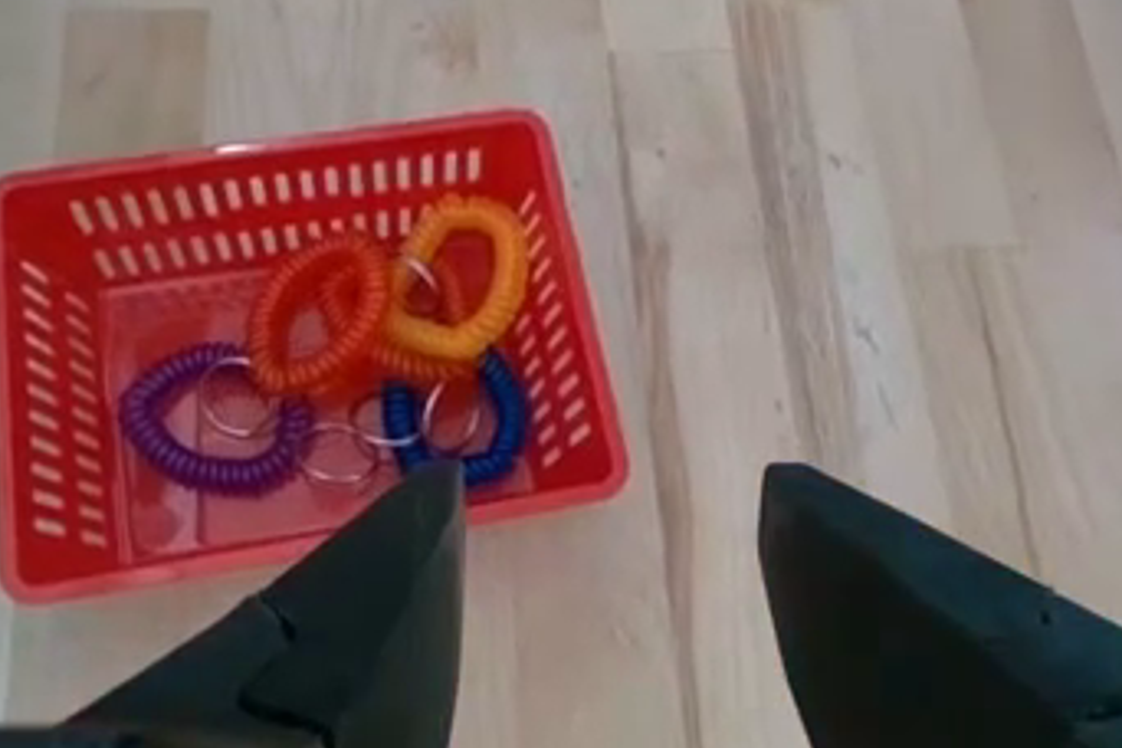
Q1. Which horizontal direction in the frame leads the orange coil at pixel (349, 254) to the red basket at pixel (136, 241)? Format: JSON
A1. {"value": "left"}

Q2. The orange coil wider than 25 millimeters? Format: JSON
A2. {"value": true}

